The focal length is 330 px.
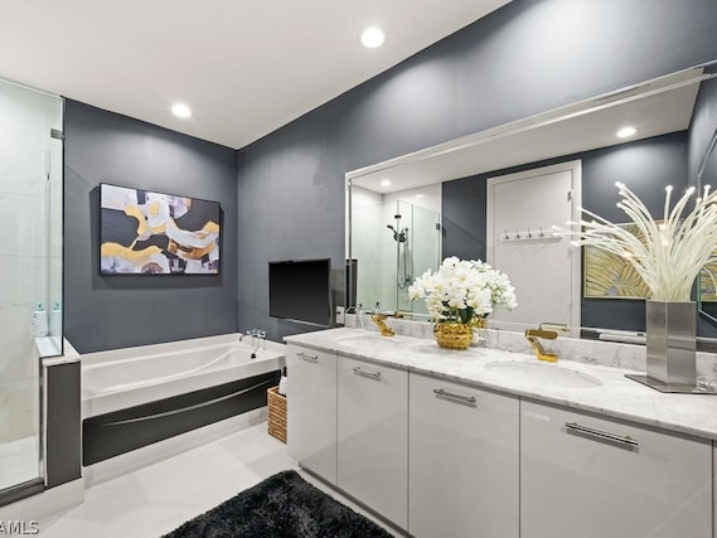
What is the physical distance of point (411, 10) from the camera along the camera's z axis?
187 cm

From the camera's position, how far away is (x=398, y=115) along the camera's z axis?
7.64 ft

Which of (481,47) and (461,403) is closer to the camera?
(461,403)

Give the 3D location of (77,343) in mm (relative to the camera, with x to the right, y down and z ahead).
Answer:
(-2440, 643, 2769)

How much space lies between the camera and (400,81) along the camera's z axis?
2315 millimetres

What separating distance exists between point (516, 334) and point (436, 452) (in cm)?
75

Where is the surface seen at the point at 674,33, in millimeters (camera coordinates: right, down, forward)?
(1314, -981, 1383)

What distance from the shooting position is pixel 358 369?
1.75 meters

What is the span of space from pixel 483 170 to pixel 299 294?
5.90 ft

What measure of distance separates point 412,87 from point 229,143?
7.66ft

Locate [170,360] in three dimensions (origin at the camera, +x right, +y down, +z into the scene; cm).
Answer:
(-186, 91, 317)

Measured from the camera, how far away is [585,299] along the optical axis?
5.17 ft

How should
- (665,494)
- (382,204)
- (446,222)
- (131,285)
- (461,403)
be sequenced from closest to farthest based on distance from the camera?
1. (665,494)
2. (461,403)
3. (446,222)
4. (382,204)
5. (131,285)

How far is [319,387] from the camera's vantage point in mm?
1985

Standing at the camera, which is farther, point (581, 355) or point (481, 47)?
point (481, 47)

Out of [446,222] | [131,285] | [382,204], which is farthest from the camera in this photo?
[131,285]

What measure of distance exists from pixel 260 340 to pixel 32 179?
2.23 meters

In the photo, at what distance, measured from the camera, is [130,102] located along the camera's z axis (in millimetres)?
2784

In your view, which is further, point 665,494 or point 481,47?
point 481,47

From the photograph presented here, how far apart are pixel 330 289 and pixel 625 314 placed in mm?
1867

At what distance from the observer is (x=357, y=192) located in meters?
2.62

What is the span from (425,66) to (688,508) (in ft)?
7.95

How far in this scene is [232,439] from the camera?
260 cm
